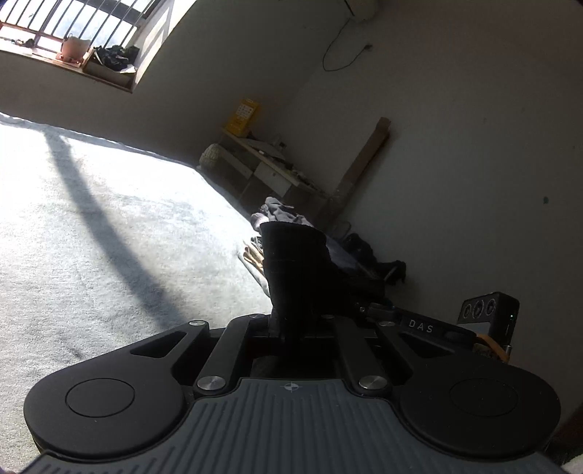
**Estimate the distance between the camera and pixel (x=281, y=65).
1) 3.3 ft
2) 11.0 ft
3) 6.0 ft**
3

**How far is pixel (x=421, y=27) away from pixel (x=281, y=65)?
1) 2.2 ft
2) 4.0 ft
3) 7.3 ft**
2

**what is distance of pixel (x=336, y=160) to the camera
1) 3.3 ft
2) 6.1 ft**
2

**Is the separation between pixel (x=421, y=27) and the camera under 4 ft?
1) No
2) Yes**
1

**As seen in the photo, which lies farther from the camera: pixel (x=417, y=360) or pixel (x=301, y=76)?
1) pixel (x=417, y=360)
2) pixel (x=301, y=76)**
2

**distance from camera to pixel (x=243, y=237)?
1) 8.2 ft
2) 2.7 ft
3) 14.4 ft
4) 4.7 ft**
2

